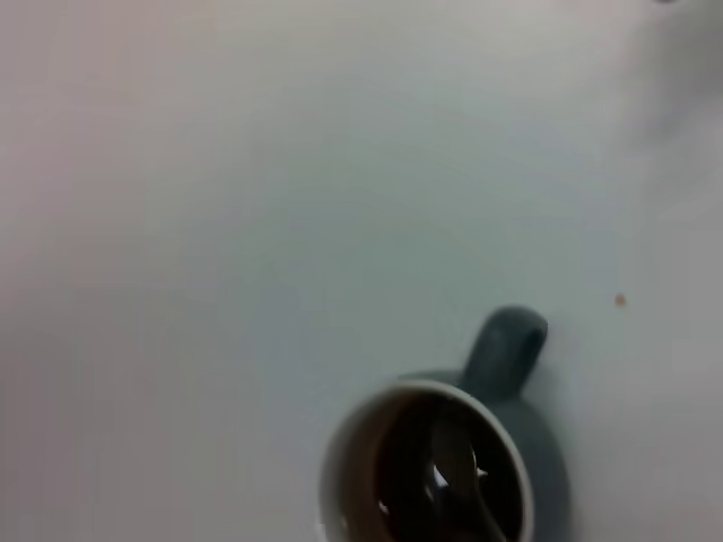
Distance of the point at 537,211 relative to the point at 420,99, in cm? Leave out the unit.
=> 8.6
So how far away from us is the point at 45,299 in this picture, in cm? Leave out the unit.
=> 42.5
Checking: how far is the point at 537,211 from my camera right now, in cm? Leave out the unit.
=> 32.8
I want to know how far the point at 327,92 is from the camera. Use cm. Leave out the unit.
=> 38.0
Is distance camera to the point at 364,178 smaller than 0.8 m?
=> yes
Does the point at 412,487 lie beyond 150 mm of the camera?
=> yes
